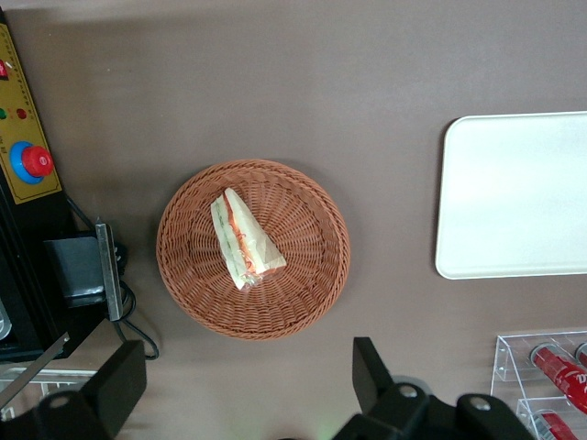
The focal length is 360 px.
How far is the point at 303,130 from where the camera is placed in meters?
0.54

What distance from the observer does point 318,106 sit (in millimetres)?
528

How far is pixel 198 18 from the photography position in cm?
49.3

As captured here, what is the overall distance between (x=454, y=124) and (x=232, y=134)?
33.3 centimetres

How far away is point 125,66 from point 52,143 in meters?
0.17

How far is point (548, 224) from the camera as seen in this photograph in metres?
0.58

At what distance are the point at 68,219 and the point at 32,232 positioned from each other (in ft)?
0.28

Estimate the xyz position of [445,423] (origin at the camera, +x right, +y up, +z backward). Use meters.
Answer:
(0.041, -0.055, -0.098)

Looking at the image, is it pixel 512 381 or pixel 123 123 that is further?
pixel 512 381

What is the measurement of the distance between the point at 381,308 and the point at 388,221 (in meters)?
0.16

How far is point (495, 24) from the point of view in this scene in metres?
0.49

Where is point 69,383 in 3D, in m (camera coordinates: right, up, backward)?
(-0.419, -0.294, -0.654)

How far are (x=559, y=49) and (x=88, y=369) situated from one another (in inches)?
37.13

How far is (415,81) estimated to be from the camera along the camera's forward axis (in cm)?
51.7

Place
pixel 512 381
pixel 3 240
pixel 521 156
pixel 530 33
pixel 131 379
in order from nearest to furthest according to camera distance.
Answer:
pixel 131 379 → pixel 3 240 → pixel 530 33 → pixel 521 156 → pixel 512 381

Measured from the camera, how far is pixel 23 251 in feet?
1.52

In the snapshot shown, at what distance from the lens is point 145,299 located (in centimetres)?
62.4

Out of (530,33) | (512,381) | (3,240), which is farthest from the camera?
(512,381)

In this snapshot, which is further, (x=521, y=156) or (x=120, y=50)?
(x=521, y=156)

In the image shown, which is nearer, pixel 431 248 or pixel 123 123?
pixel 123 123

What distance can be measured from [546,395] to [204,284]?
681mm

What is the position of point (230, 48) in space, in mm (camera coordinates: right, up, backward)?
(-93, 252, -504)

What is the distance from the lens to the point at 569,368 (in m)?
0.59
